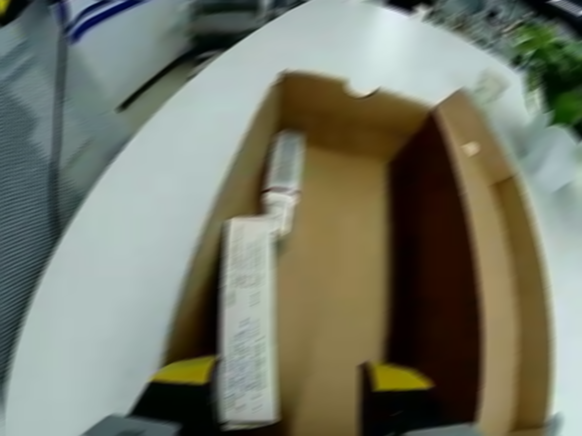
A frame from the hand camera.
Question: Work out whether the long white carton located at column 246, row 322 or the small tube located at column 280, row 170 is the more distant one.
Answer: The small tube

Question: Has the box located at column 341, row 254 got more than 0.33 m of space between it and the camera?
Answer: No

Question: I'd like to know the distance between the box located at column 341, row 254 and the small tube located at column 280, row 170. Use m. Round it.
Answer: 0.09 m

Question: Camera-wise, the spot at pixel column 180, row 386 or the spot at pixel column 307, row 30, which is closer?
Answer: The spot at pixel column 180, row 386

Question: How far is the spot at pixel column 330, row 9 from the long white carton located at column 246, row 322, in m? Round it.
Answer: 1.02 m

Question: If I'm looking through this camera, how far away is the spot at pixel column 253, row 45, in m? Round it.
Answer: 0.46 m

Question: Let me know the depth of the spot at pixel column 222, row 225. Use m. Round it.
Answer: 0.15 m

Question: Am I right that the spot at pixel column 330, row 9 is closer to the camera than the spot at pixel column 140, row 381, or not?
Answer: No

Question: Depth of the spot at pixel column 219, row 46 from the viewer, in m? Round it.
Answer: 1.80 m

